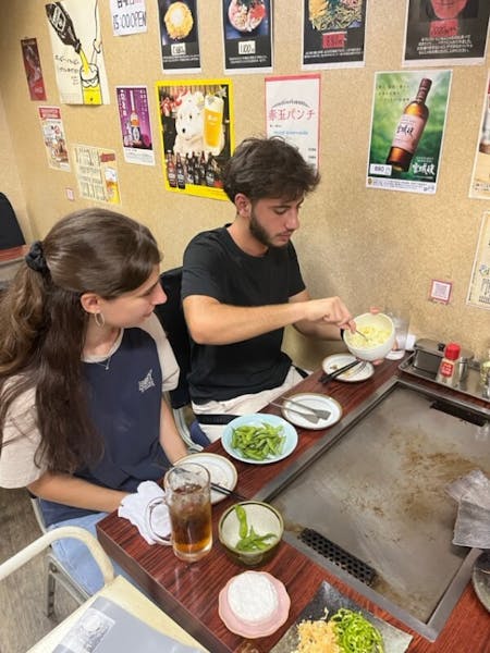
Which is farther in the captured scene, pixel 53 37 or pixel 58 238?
pixel 53 37

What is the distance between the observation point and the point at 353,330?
135 centimetres

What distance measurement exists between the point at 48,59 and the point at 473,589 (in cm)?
290

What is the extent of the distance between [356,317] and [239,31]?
1015mm

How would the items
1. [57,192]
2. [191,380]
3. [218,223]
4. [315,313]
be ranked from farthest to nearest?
1. [57,192]
2. [218,223]
3. [191,380]
4. [315,313]

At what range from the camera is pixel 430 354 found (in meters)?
1.34

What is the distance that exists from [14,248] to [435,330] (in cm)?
270

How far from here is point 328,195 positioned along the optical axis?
61.2 inches

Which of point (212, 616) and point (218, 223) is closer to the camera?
point (212, 616)

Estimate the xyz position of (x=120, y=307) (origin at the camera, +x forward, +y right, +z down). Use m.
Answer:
(1.02, -0.27, -0.04)

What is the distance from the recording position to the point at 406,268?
145cm

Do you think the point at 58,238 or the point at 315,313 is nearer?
the point at 58,238

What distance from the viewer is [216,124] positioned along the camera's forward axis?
70.1 inches

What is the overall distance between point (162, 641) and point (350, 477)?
0.47 m

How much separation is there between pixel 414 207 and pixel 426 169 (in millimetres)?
108

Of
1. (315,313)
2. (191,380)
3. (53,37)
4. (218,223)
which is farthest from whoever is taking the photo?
(53,37)

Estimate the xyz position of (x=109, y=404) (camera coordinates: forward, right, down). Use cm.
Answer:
(113, -32, 19)

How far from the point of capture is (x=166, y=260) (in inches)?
91.4

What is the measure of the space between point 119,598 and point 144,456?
47 centimetres

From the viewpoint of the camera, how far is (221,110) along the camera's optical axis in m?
1.74

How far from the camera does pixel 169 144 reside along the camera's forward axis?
200cm

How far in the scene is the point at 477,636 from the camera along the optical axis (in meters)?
0.67

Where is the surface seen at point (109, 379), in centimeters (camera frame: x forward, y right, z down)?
(113, -32, 12)
